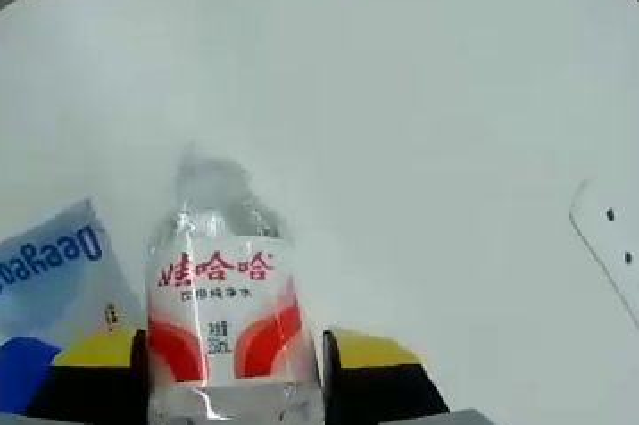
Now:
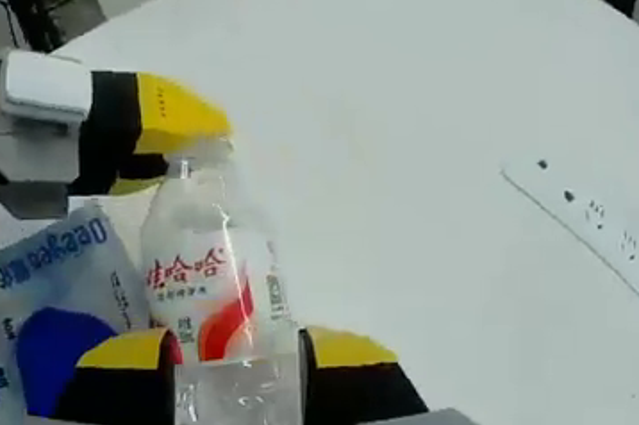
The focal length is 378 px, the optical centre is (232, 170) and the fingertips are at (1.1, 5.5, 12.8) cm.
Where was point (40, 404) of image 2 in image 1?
[14, 405]
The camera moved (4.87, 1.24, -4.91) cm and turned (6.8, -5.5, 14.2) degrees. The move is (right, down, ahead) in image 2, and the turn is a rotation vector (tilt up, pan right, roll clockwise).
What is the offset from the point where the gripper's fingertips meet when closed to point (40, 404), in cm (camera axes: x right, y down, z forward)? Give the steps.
Same point in image 1: (14, 405)
Lens distortion: too large to triangulate
Estimated depth ~ 16.1 cm
Right of the camera ~ -10.8 cm
Down from the camera ~ 13.1 cm
From the fingertips = (right, down, depth) - fingertips = (-10.8, 13.1, 16.1) - (1.1, 5.5, 12.8) = (-11.9, 7.6, 3.3) cm
Between the fingers? no
